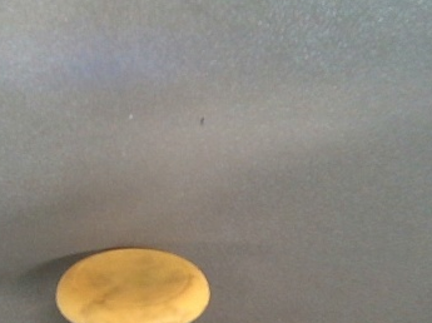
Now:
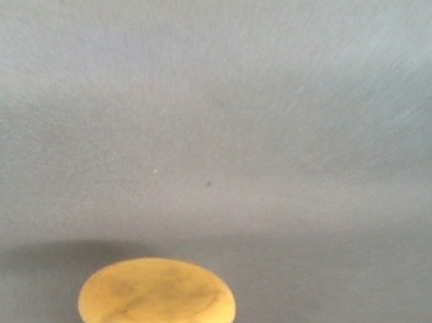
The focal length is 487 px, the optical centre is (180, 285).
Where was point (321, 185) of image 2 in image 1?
[345, 95]
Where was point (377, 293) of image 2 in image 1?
[431, 219]
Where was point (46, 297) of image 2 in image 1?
[29, 301]
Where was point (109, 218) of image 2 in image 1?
[85, 189]
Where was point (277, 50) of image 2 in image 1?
out of view
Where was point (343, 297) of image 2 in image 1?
[390, 232]
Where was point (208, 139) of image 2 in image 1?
[191, 61]
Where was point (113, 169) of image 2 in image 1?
[76, 125]
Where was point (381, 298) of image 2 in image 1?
out of view
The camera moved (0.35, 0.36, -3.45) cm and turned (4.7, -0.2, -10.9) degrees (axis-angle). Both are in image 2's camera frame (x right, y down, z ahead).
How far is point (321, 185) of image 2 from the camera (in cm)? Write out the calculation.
Match in image 1: (345, 95)
Lens distortion: small
Corrected for the turn = (345, 95) rotated by (-4.7, 0.2, 10.9) degrees = (371, 173)
Shift in x = 371 - 321 = 50 px
Pixels from centre = 371 - 180 = 191 px
Depth = (focal length * move right - pixels from centre * move ahead) / shift = (487 * 0.35 - 191 * (-3.45)) / 50 = (170.45 - (-658.95)) / 50 = 829.4 / 50 = 16.6 cm
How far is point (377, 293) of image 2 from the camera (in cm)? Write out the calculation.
Match in image 1: (431, 219)
Lens distortion: small
Corrected for the turn = (431, 219) rotated by (-4.7, 0.2, 10.9) degrees = (436, 308)
Shift in x = 436 - 377 = 59 px
Pixels from centre = 436 - 180 = 256 px
Depth = (focal length * move right - pixels from centre * move ahead) / shift = (487 * 0.35 - 256 * (-3.45)) / 59 = (170.45 - (-883.2)) / 59 = 1053.65 / 59 = 17.9 cm
